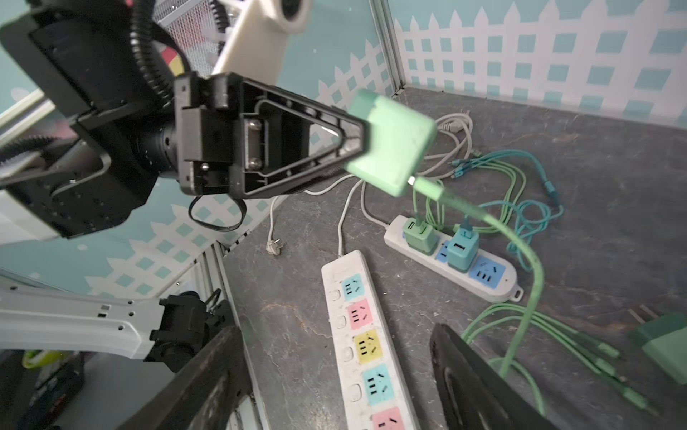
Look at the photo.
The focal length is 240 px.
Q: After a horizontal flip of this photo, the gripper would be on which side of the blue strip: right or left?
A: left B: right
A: B
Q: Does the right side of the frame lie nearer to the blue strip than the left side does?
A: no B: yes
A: B
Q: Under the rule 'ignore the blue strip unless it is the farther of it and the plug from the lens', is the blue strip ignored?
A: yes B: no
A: B
